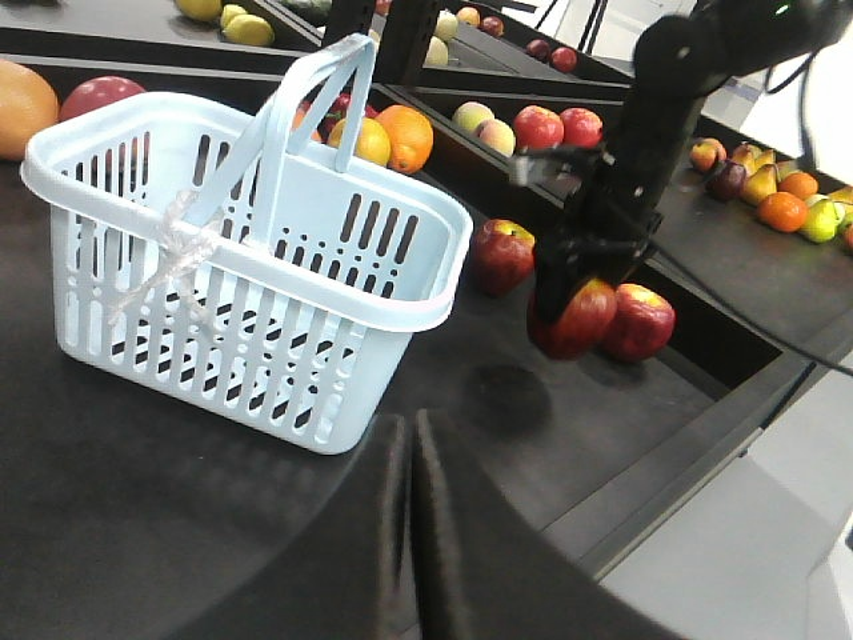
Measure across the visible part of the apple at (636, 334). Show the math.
True span ≈ 7.8 cm
Endpoints: (629, 361), (650, 291)
Span in the image = √((650 - 629)² + (361 - 291)²) = 73 px
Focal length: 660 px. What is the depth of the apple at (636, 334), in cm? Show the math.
Depth = focal length · true span / span in the image = 660 · 7.8 / 73 = 70.5 cm
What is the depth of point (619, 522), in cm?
42.5
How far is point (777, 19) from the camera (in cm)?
41.4
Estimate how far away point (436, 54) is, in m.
1.41
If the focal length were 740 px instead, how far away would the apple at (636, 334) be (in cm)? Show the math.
Depth = focal length · true span / span in the image = 740 · 7.8 / 73 = 79.1 cm
